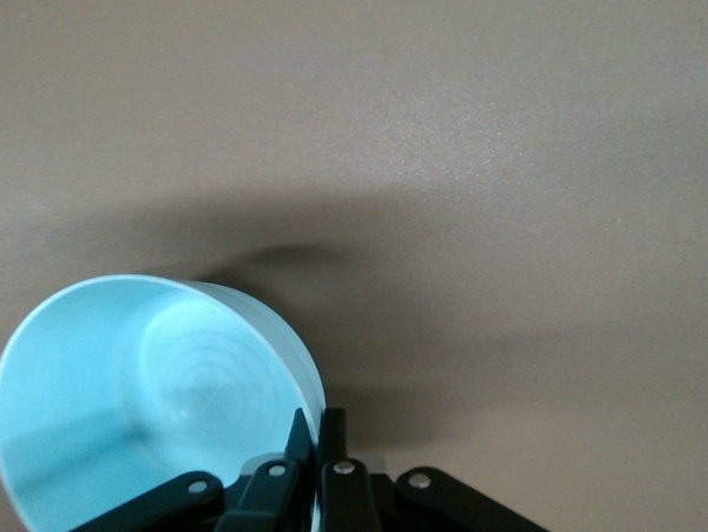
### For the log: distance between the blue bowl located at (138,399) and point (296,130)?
About 128 mm

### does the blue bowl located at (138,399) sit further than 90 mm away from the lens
Yes

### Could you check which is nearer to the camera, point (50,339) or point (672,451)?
Point (50,339)

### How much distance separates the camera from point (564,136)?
About 173 mm

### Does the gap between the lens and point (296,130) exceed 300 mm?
No

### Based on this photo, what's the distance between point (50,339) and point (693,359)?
About 246 mm

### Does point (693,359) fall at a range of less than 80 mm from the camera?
No

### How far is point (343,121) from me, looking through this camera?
About 173 mm

